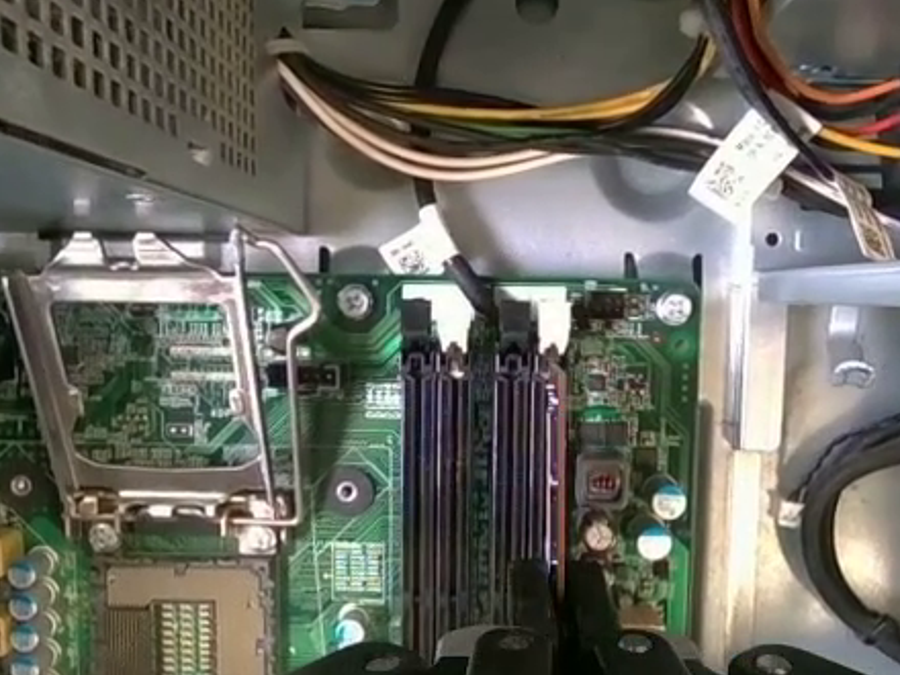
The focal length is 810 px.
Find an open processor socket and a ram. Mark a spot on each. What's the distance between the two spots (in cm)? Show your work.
Open processor socket: pixel (170, 633), depth ≈ 18.6 cm
Ram: pixel (549, 455), depth ≈ 17.3 cm
Offset in the image plane ≈ 9.7 cm
Depth offset = 18.6 - 17.3 = 1.3 cm
Straight-line distance = √(offset in the image plane² + depth offset²) = √(9.7² + 1.3²) = 9.8 cm
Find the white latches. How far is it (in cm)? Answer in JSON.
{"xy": [541, 320], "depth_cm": 16.6}
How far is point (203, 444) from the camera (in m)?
0.183
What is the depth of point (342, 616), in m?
0.187
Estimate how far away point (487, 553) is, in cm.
18.0
